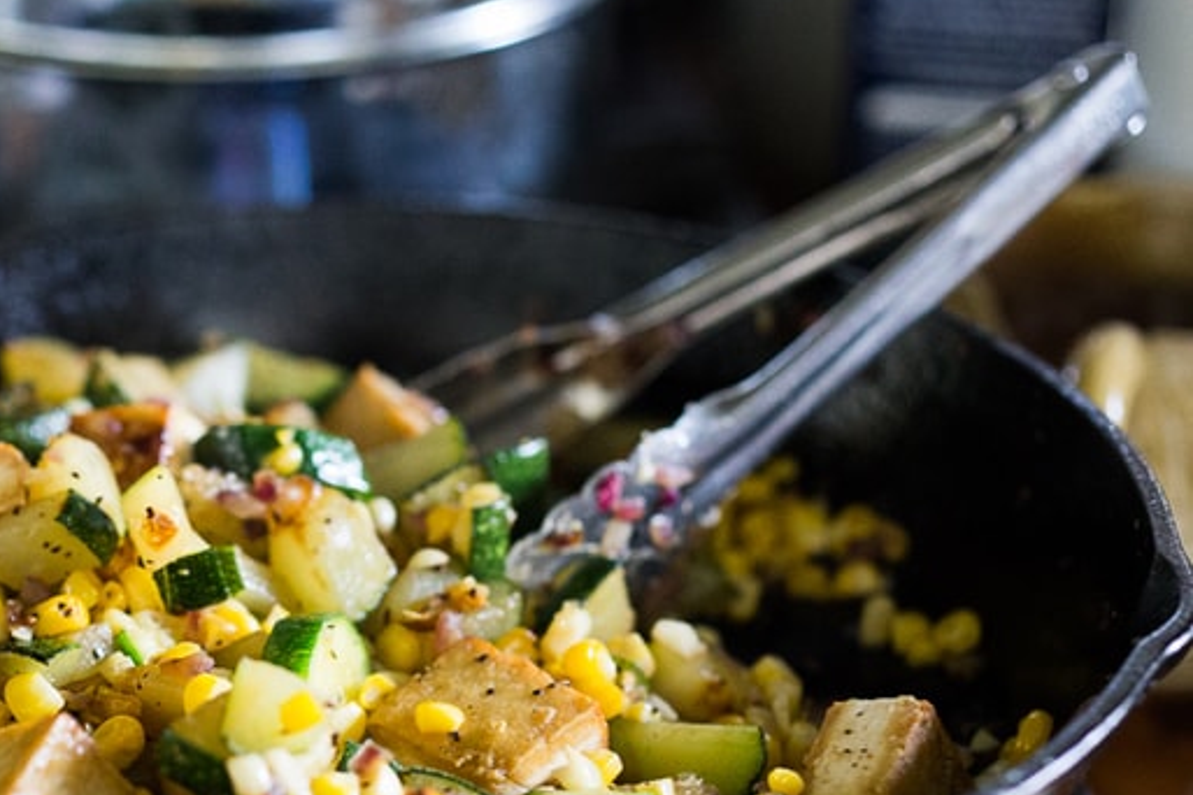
What is the depth value of the metal tongs?
a: 543 mm
b: 199 mm
c: 328 mm
d: 897 mm

a

What's the camera depth reading for the sliced zucchini at [282, 454]?
a: 1064 mm
b: 521 mm

b

Tell me the distance between the sliced zucchini at [282, 454] and the spot at [312, 129].
a: 350 mm
b: 83 mm
c: 171 mm
d: 41 mm

c

Range to the spot at [312, 129]?
a: 1049 mm
b: 1640 mm
c: 671 mm
d: 2564 mm

c

